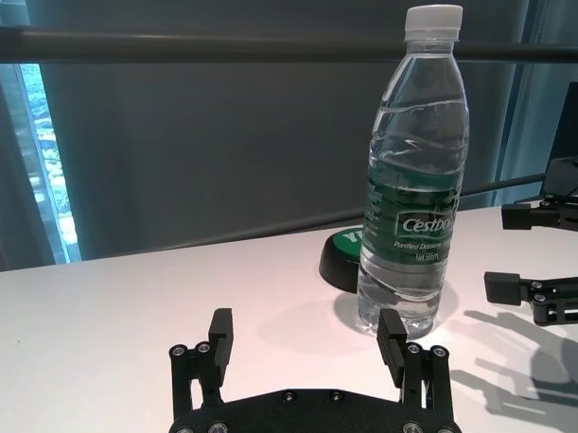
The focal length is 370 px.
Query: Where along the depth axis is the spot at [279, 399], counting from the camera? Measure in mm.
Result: 103 millimeters.
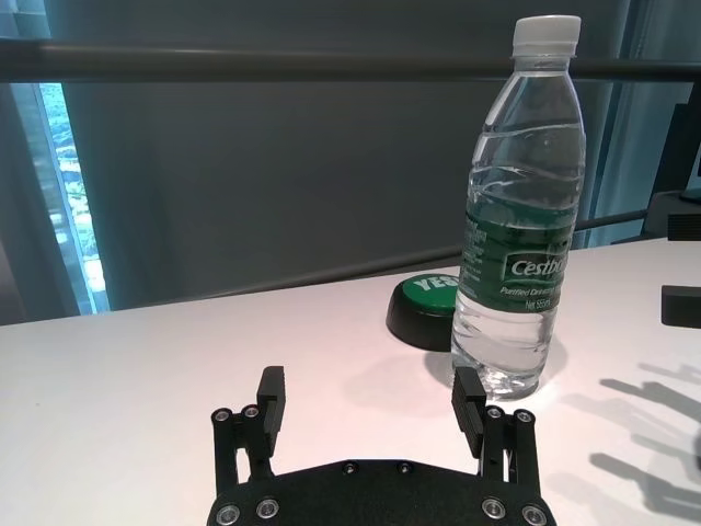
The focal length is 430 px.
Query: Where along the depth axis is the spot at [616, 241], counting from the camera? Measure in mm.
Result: 1121 millimeters.
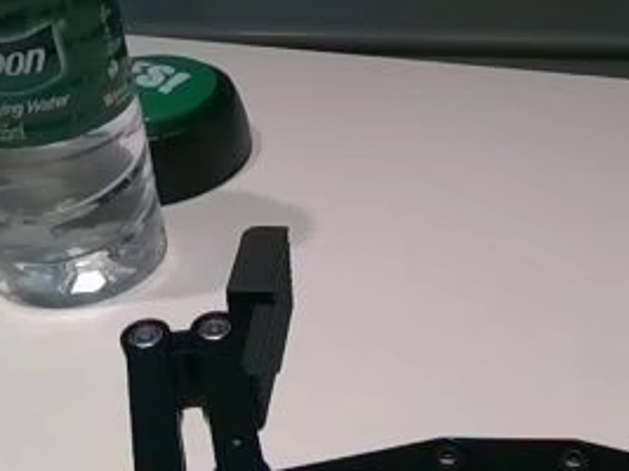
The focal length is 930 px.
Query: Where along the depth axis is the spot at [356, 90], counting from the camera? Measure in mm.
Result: 462 millimeters.
